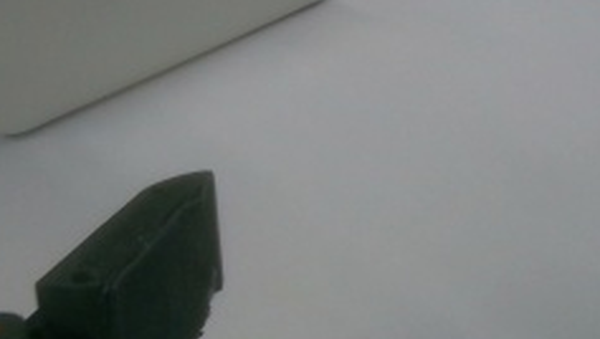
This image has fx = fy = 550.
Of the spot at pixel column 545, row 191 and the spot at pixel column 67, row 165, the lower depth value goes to the spot at pixel column 545, row 191.
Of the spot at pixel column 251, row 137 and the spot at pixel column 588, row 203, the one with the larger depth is the spot at pixel column 251, row 137.
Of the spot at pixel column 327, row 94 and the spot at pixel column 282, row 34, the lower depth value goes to the spot at pixel column 327, row 94.
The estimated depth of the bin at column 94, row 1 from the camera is 341 millimeters.
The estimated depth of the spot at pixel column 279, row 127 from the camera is 321 millimeters.
